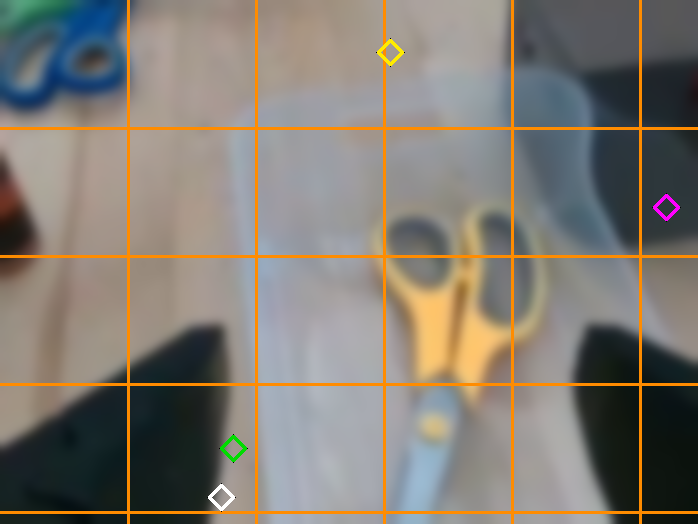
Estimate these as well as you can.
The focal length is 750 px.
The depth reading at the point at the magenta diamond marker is 13 in.
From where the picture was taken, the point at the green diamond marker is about 11 in away.
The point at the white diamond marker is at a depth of 11 in.
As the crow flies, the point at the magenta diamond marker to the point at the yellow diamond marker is 7 in.
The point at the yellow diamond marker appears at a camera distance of 17 in.
